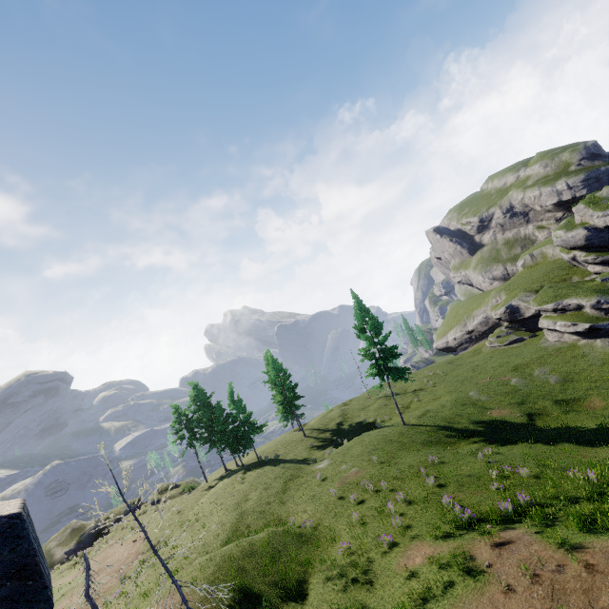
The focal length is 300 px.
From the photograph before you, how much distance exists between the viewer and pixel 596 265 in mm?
39094

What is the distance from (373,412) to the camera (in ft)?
141

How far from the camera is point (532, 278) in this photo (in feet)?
160

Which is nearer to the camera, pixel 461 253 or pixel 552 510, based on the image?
pixel 552 510

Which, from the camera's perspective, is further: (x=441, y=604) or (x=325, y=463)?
(x=325, y=463)

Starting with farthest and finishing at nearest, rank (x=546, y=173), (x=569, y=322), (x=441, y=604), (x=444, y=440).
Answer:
(x=546, y=173) → (x=569, y=322) → (x=444, y=440) → (x=441, y=604)

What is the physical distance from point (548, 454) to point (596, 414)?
9278 millimetres

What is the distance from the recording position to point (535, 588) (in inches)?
400

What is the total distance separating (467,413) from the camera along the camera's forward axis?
1228 inches

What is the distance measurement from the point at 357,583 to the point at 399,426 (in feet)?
64.4

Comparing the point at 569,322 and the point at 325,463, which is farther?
the point at 569,322

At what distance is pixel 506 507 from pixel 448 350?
166ft

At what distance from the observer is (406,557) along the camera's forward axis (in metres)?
14.1

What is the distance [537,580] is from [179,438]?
44043 mm

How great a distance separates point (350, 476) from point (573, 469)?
14.5 meters

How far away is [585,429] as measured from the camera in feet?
76.4

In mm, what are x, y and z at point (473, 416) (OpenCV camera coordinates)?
(16831, 11142, 30344)

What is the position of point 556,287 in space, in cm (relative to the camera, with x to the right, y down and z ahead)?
(3340, -221, 4041)

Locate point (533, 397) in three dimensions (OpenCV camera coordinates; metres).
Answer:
(22.93, 9.30, 30.52)

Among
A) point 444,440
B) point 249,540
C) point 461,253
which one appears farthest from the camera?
point 461,253

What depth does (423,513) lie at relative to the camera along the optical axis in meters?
17.1

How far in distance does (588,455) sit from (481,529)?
12030 mm

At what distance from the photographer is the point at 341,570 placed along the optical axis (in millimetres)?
15195
